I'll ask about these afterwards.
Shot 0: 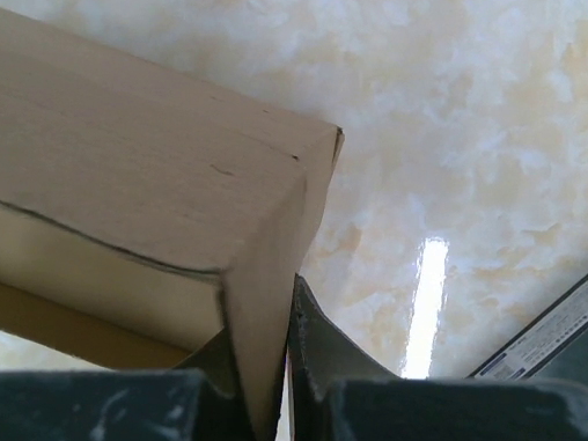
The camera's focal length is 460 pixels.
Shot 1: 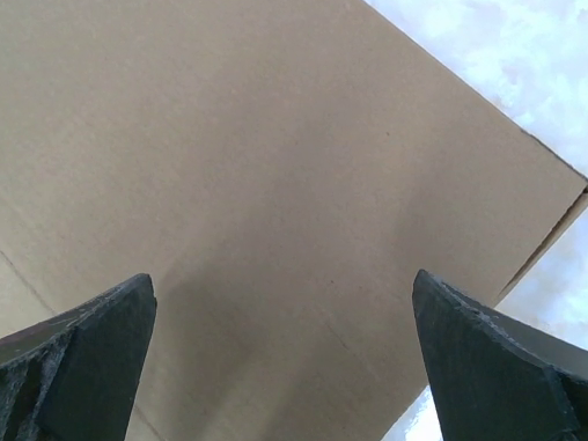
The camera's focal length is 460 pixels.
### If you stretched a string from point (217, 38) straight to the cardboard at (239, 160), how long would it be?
6.9 cm

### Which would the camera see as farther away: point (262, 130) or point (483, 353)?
Point (262, 130)

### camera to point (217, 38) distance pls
20.4 cm

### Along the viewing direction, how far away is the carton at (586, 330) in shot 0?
28.1 cm

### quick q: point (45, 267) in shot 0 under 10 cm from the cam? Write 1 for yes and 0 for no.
0

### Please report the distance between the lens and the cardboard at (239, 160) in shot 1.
17.2 cm

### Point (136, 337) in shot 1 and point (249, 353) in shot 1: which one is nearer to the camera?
Point (136, 337) in shot 1

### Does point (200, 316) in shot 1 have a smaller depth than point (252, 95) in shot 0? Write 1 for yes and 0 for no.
1

